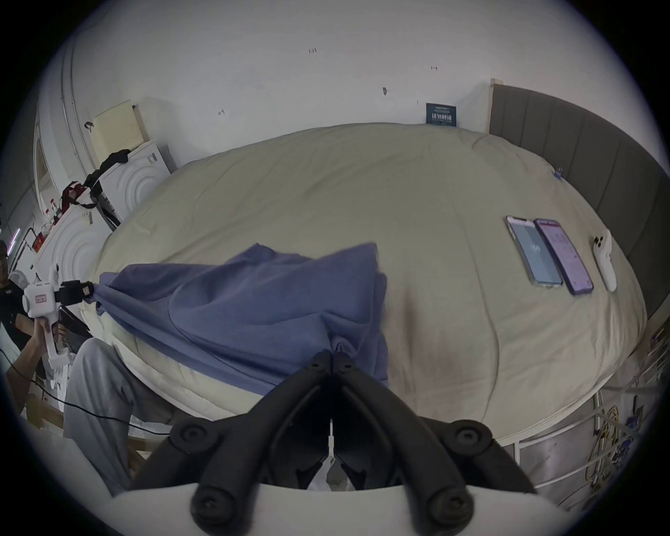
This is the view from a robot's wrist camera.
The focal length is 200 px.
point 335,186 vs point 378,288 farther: point 335,186
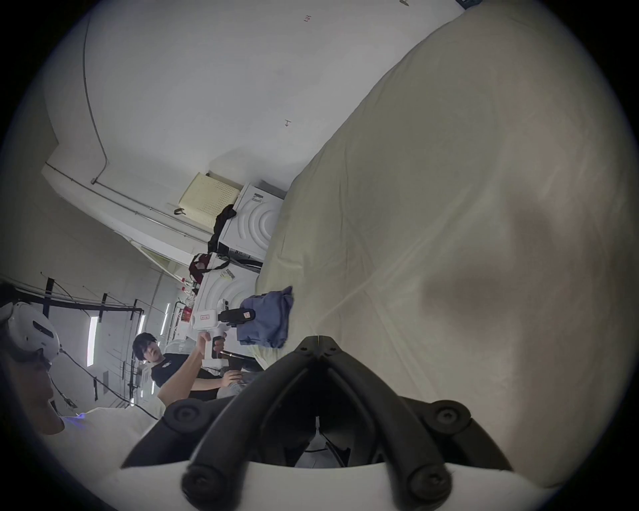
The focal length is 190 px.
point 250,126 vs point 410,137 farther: point 250,126
